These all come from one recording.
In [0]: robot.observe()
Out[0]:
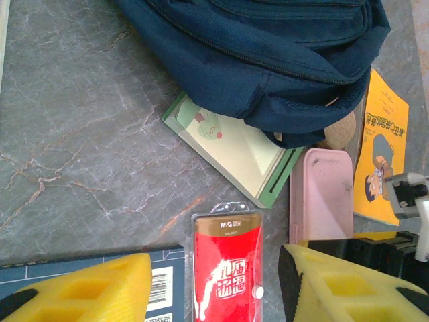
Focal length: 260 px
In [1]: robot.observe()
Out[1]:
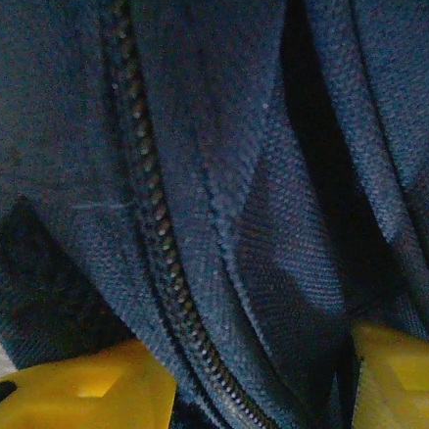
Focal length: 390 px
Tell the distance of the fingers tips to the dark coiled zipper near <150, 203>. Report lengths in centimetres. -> 4.9
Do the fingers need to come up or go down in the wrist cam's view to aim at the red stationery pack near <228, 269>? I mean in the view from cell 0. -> down
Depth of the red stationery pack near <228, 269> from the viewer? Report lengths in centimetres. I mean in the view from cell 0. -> 26.0
